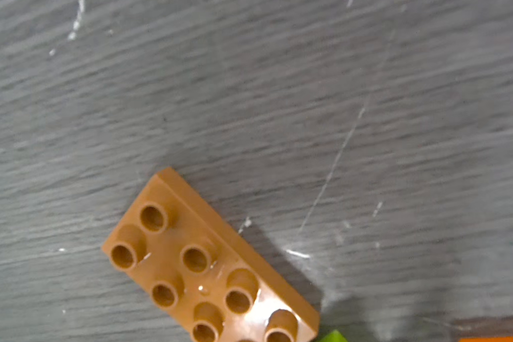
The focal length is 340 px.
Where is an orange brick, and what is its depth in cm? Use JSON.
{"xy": [173, 245], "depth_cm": 9.9}
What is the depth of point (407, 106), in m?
0.082
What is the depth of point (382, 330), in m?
0.101
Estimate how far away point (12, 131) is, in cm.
11.0
